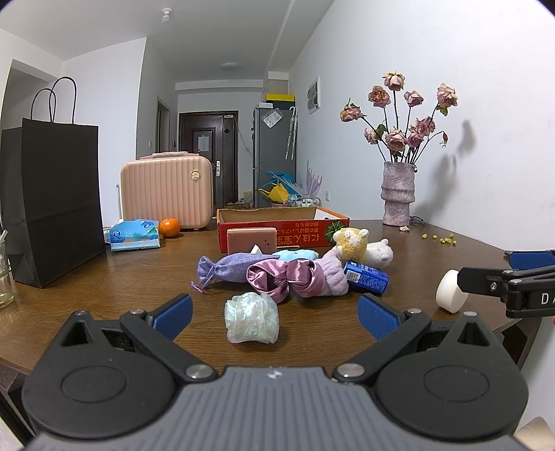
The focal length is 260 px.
The width across the iridescent plastic bag located at column 251, row 314 works out to 5.6cm.
The nearer to the camera, of the red cardboard box located at column 303, row 227 and the iridescent plastic bag located at column 251, row 314, is the iridescent plastic bag.
The distance from the camera to the lilac drawstring fabric pouch located at column 232, row 268 is 38.8cm.
